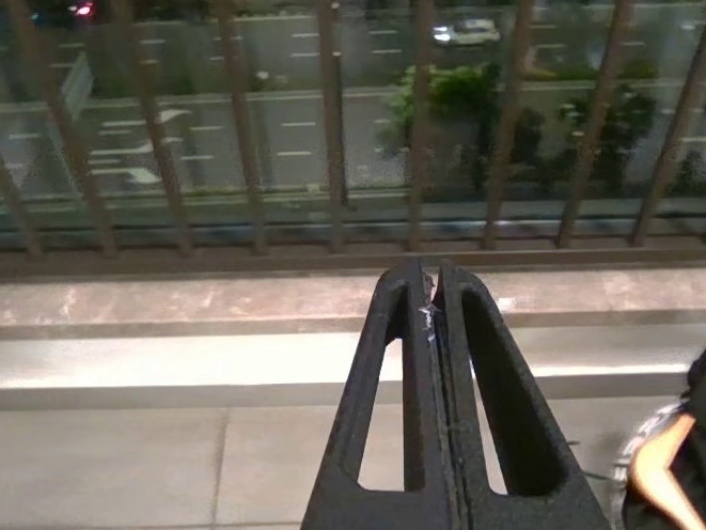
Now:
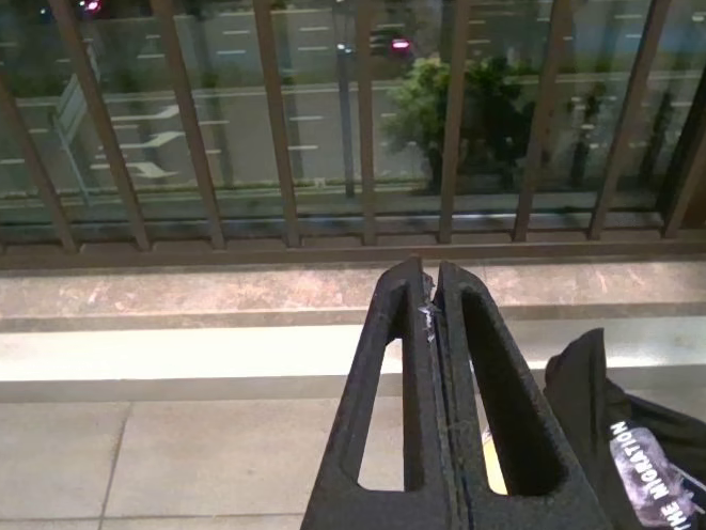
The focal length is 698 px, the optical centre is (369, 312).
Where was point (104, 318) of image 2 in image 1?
[220, 323]
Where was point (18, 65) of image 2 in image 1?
[163, 67]
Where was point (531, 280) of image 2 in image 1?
[646, 285]
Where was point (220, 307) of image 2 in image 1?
[338, 311]
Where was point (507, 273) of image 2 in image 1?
[622, 277]
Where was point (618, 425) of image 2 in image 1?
out of view
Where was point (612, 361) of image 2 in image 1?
out of view
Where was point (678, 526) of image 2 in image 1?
out of view
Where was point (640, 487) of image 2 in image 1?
out of view
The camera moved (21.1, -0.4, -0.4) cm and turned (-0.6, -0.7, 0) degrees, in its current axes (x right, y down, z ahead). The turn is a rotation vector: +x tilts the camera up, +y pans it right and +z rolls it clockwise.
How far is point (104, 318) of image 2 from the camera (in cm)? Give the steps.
In image 1: (220, 323)
Lens distortion: small
With the camera's turn undone = (220, 323) rotated by (0.6, 0.7, 0) degrees = (229, 316)
Disparity in x = 229 - 104 = 125 px
Pixels from centre = 229 - 369 = -140 px
Depth = (focal length * move right - pixels from centre * move ahead) / disparity = (698 * 21.1 - (-140) * (-0.4)) / 125 = (14727.8 - 56) / 125 = 14671.8 / 125 = 117.4 cm
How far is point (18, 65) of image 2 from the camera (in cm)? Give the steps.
In image 1: (163, 67)
Lens distortion: small
With the camera's turn undone = (163, 67) rotated by (0.6, 0.7, 0) degrees = (171, 60)
Disparity in x = 171 - 18 = 153 px
Pixels from centre = 171 - 369 = -198 px
Depth = (focal length * move right - pixels from centre * move ahead) / disparity = (698 * 21.1 - (-198) * (-0.4)) / 153 = (14727.8 - 79.2) / 153 = 14648.6 / 153 = 95.7 cm
